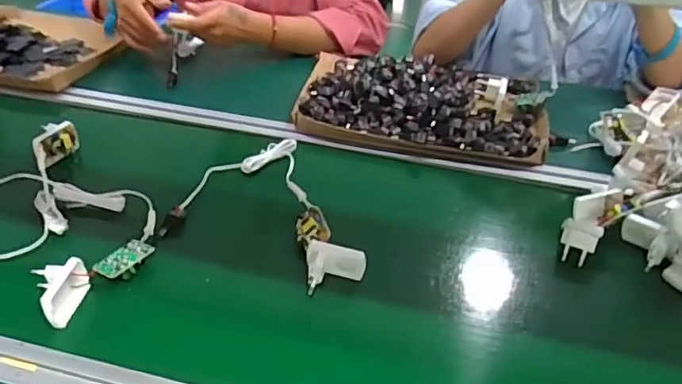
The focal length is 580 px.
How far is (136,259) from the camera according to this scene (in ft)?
1.946

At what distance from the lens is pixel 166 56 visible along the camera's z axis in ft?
3.484

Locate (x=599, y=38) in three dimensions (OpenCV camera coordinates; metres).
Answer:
(0.479, -0.285, 1.077)

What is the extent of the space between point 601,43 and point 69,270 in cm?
97.8

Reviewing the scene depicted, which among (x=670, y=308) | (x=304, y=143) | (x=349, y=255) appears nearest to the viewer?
(x=349, y=255)

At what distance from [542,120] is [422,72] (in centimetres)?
19.8

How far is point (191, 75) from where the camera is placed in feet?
3.580

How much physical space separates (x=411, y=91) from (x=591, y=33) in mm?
453

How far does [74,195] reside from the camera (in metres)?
0.682

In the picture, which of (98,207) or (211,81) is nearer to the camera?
(98,207)

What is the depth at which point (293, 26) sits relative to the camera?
103.3 cm

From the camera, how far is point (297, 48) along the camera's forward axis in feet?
3.433

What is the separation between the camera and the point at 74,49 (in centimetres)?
106.1

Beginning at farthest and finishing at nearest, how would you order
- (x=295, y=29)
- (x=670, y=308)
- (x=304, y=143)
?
(x=295, y=29)
(x=304, y=143)
(x=670, y=308)

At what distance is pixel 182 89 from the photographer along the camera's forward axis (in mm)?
1099

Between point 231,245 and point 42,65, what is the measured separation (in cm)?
53.5

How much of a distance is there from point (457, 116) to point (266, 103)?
1.486 ft

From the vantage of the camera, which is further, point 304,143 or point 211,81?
point 211,81

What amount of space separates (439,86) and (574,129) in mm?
226

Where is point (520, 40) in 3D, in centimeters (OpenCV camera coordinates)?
(34.2, -28.9, 110.4)

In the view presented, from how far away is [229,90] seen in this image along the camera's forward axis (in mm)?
1120

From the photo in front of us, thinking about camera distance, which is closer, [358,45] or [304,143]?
[304,143]

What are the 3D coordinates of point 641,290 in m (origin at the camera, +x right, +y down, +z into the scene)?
(0.352, 0.116, 0.680)
